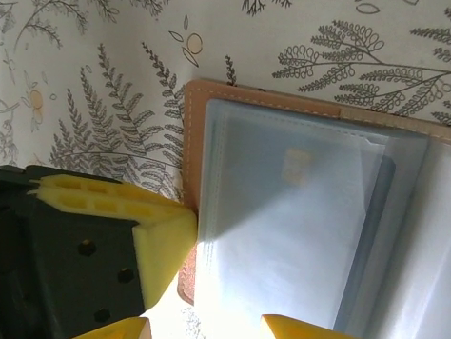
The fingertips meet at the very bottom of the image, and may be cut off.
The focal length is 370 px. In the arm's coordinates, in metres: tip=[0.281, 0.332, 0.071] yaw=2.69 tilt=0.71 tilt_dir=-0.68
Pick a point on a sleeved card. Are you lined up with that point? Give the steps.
Sleeved card: pixel (294, 216)
Where the gripper would land if it went straight down: (285, 269)
Gap right in the image ≈ 0.002 m
Gap up in the image ≈ 0.020 m
Image right, in the arm's axes = (cos(yaw), sin(yaw)) = (cos(2.69), sin(2.69)) = (-0.900, 0.436)
Image up, in the arm's axes = (-sin(yaw), cos(yaw)) = (-0.436, -0.900)
Move = gap right * image right + gap up * image up = 0.002 * (-0.900, 0.436) + 0.020 * (-0.436, -0.900) = (-0.011, -0.017) m
Goal = tip + move = (0.281, 0.332) + (-0.011, -0.017) = (0.270, 0.315) m
Distance to move = sqrt((-0.011)^2 + (-0.017)^2) = 0.02025 m
Lined up (within 0.02 m)? 0.02025 >= 0.02, so no
